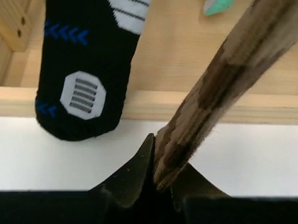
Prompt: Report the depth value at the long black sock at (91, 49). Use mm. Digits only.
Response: 237

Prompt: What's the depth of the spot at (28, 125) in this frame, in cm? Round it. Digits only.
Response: 35

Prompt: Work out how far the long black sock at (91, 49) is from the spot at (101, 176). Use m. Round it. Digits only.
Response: 0.15

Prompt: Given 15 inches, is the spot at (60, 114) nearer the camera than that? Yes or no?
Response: yes

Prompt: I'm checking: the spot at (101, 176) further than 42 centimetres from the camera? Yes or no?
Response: no

